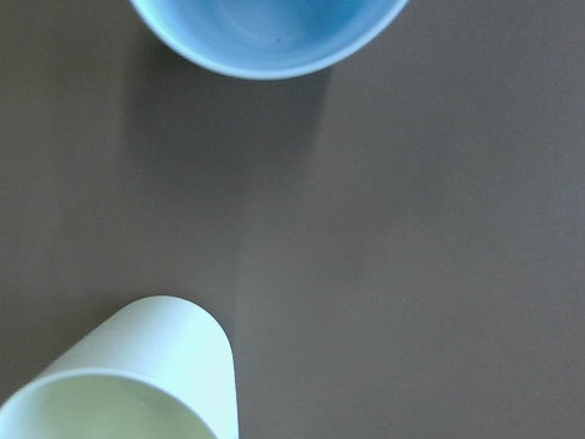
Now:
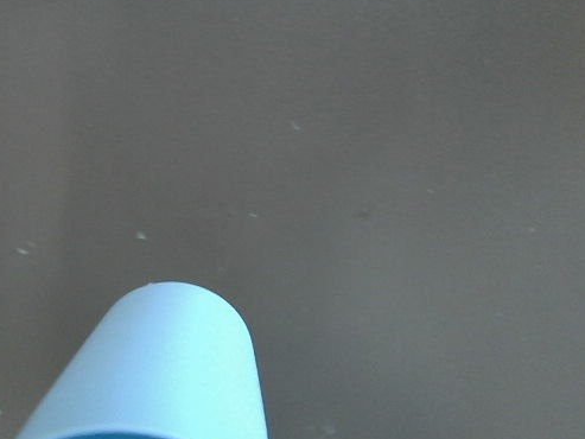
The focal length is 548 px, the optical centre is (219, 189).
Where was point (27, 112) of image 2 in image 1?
out of view
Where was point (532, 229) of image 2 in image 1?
out of view
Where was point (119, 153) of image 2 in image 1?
out of view
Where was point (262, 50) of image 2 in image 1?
out of view
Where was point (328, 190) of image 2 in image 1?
out of view
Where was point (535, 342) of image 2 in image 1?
out of view
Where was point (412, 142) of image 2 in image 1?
out of view
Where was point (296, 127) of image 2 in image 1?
out of view
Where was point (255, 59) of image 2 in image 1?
out of view
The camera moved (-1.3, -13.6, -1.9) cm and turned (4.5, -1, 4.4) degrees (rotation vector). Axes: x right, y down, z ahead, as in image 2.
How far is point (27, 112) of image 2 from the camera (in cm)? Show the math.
Match in image 1: out of view, so can't triangulate
Depth by eye: about 23.4 cm
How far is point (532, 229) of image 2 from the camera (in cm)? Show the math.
Match in image 1: out of view, so can't triangulate
Depth by eye: about 21.3 cm
